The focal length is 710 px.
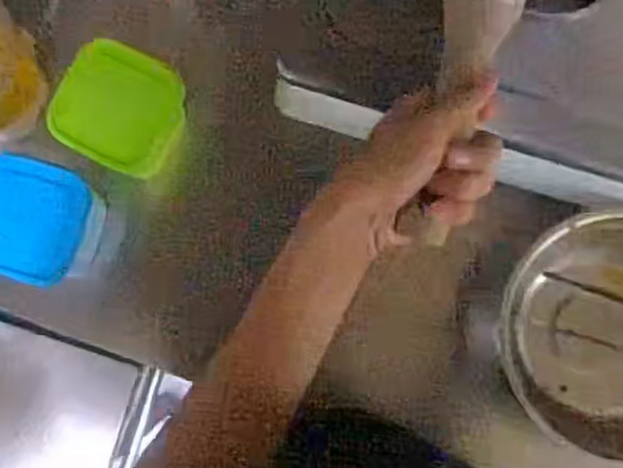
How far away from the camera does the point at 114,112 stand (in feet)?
1.97

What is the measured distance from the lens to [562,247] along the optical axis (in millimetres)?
693

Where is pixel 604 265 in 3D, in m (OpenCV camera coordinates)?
(0.261, 0.027, 0.694)

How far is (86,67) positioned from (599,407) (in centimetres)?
54.4

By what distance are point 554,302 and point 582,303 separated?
0.080 ft

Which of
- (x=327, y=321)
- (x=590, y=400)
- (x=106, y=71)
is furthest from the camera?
(x=590, y=400)

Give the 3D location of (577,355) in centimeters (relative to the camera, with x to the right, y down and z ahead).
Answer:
(23.5, 10.9, 68.8)

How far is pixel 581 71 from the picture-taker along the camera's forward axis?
0.63 meters

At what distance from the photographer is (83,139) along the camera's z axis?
589mm

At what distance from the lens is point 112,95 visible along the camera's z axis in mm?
596

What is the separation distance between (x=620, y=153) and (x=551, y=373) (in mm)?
205

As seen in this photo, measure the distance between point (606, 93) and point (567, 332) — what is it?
0.709ft

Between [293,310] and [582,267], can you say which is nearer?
[293,310]

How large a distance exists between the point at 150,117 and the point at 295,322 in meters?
0.26

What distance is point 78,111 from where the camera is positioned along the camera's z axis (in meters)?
0.58

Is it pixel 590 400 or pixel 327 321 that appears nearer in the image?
pixel 327 321

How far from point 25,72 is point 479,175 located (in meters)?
0.43

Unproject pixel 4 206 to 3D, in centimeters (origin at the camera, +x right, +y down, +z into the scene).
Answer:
(-26.2, -2.3, 57.1)

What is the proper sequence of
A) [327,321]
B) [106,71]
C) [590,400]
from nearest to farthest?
1. [327,321]
2. [106,71]
3. [590,400]

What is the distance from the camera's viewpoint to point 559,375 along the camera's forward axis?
2.260 feet

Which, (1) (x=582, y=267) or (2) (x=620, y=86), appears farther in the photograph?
(1) (x=582, y=267)

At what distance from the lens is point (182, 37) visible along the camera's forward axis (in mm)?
722

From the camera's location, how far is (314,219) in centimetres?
48.1
